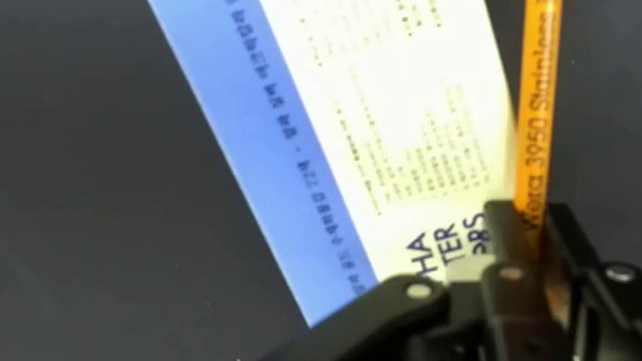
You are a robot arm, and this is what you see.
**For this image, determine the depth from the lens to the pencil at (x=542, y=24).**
131 mm

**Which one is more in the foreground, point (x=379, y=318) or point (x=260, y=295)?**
Point (x=379, y=318)

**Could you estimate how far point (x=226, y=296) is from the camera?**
247 mm

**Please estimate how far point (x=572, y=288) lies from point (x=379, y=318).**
46 mm

